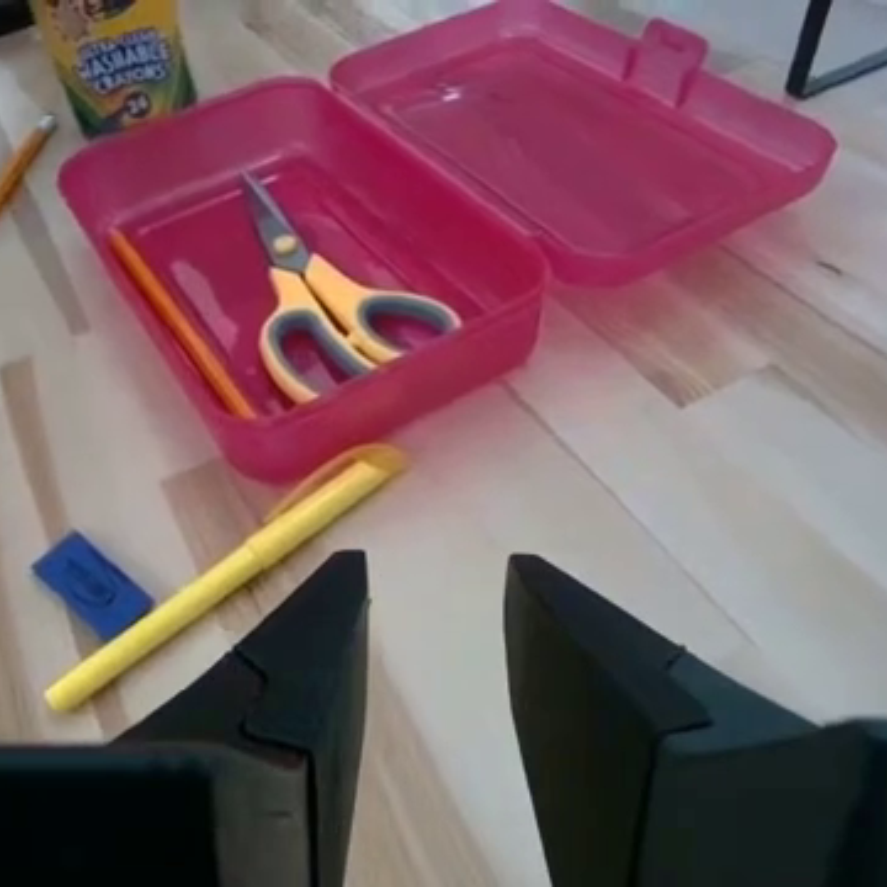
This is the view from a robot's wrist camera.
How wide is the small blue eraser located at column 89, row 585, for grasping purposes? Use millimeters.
About 21 millimeters.

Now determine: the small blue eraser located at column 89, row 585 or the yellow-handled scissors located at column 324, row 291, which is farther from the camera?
I'd go with the yellow-handled scissors.

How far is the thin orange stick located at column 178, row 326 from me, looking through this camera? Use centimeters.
The depth is 33.7 centimeters.

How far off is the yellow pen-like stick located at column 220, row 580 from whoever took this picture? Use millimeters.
255 millimeters.

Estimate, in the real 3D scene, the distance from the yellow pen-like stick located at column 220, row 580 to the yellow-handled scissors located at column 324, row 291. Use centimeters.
About 13.6 centimeters apart.

